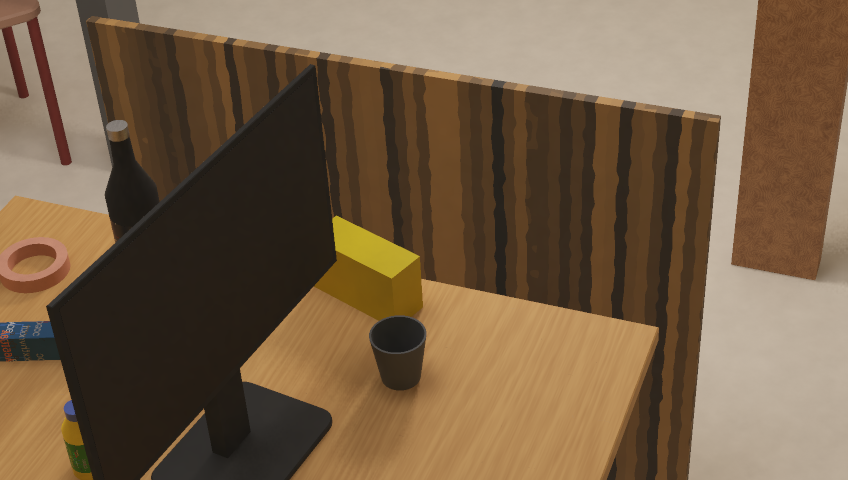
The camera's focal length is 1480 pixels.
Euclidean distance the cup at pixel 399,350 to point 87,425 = 0.6 metres.
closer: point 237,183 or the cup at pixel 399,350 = Point 237,183.
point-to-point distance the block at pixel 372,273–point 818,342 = 1.4 metres.
